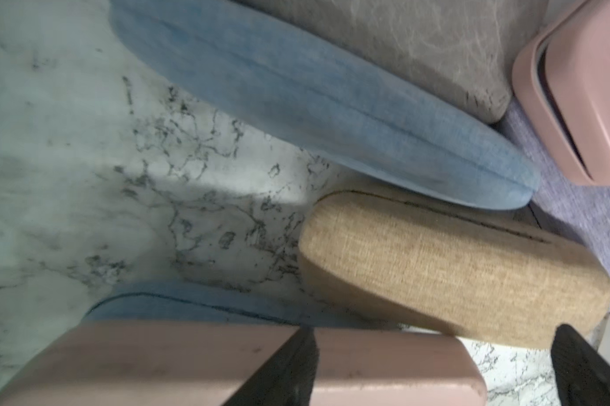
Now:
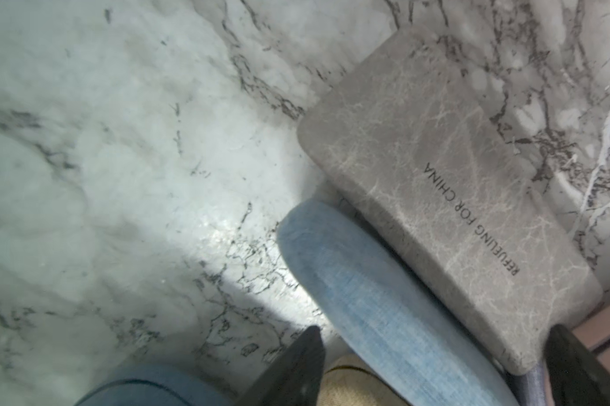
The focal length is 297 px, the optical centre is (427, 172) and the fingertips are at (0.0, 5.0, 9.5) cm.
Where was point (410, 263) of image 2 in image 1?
[309, 26]
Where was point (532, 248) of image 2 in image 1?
out of view
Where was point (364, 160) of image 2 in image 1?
out of view
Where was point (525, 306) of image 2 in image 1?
[466, 32]
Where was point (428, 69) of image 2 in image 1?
out of view
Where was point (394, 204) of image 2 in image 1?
out of view
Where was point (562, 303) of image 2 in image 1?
[507, 13]
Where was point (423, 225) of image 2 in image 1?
out of view
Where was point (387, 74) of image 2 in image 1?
out of view
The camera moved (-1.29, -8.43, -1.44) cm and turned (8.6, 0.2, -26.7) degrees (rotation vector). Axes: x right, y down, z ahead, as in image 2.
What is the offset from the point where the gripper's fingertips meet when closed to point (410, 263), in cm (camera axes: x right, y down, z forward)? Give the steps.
Same point in image 1: (309, 26)
Lens distortion: small
With the camera's turn undone = (309, 26) rotated by (-8.6, -0.2, 26.7) degrees = (379, 42)
Parallax in y = 42 - 263 = -221 px
Pixels from centre = 42 - 172 = -130 px
Depth = (focal length · move down - pixels from centre · move ahead) / parallax = (297 · (-8.43) - (-130) · (-1.44)) / (-221) = (-2503.71 - 187.2) / (-221) = -2690.91 / (-221) = 12.2 cm
Right of the camera ≈ -0.7 cm
Down from the camera ≈ 3.5 cm
Offset = (right, down, depth) - fingertips = (-0.7, 3.5, 12.2) - (0.0, 5.0, 9.5) = (-0.7, -1.5, 2.7) cm
Would closing now pinch that exact spot? no
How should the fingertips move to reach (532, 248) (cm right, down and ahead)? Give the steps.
Same point in image 1: out of view, so can't triangulate
Estimated depth ≈ 13.9 cm
Right of the camera ≈ 4.9 cm
Down from the camera ≈ 3.3 cm
Offset = (right, down, depth) - fingertips = (4.9, 3.3, 13.9) - (0.0, 5.0, 9.5) = (4.9, -1.7, 4.4) cm
Would closing now pinch that exact spot? no
